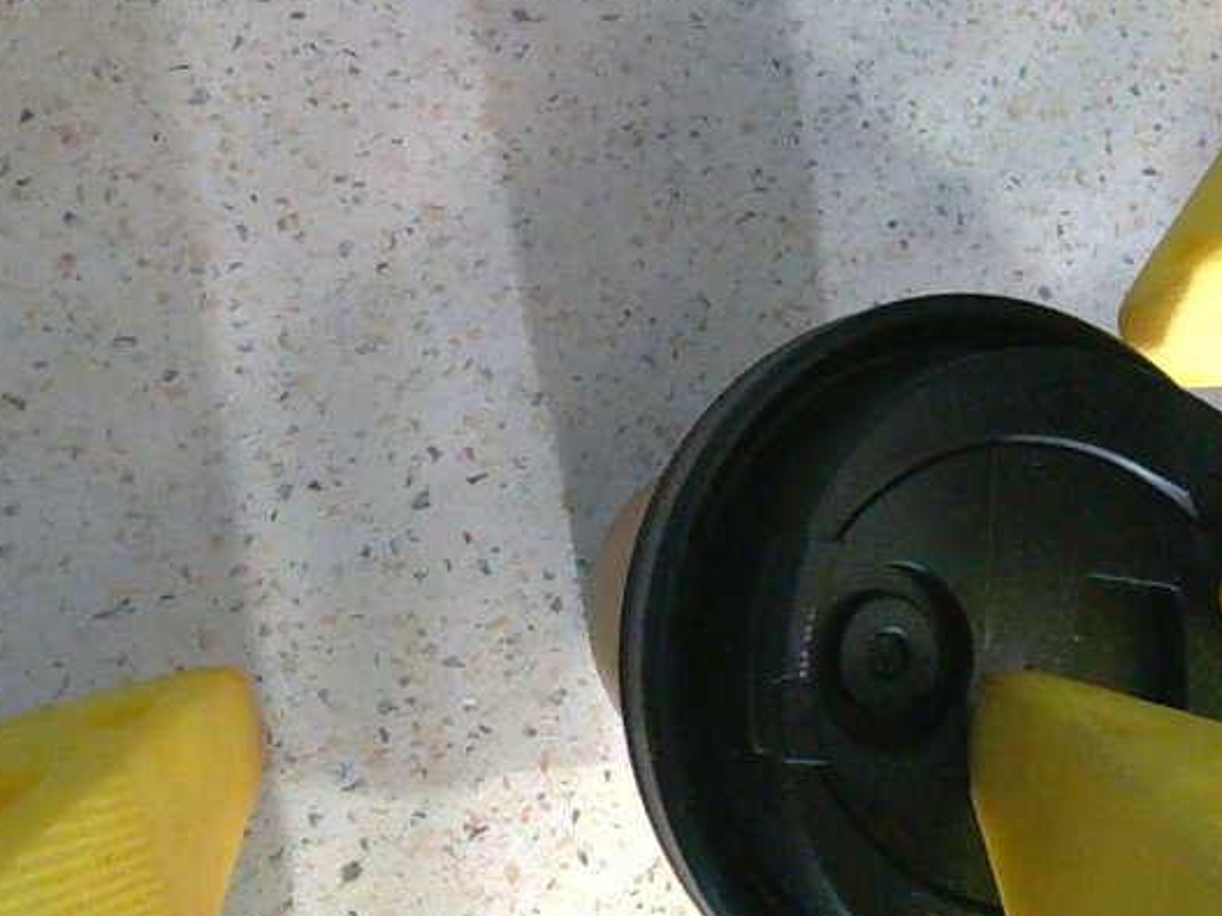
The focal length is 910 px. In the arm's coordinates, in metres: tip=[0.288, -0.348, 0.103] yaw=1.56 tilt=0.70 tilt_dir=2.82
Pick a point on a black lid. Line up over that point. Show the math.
Black lid: at (954, 490)
Spot straight below the gripper: (608, 722)
Offset right in the image ≈ 0.037 m
Offset up in the image ≈ 0.024 m
Image right, in the arm's axes = (cos(yaw), sin(yaw)) = (cos(1.56), sin(1.56)) = (0.011, 1.000)
Image up, in the arm's axes = (-sin(yaw), cos(yaw)) = (-1.000, 0.011)
Move = offset right × image right + offset up × image up = 0.037 × (0.011, 1.000) + 0.024 × (-1.000, 0.011) = (-0.024, 0.037) m
New position = tip + move = (0.288, -0.348) + (-0.024, 0.037) = (0.264, -0.311) m
Length of the move = √((-0.024)² + 0.037²) = 0.044 m
Already lined up (within 0.02 m)? 0.044 ≥ 0.02, so no
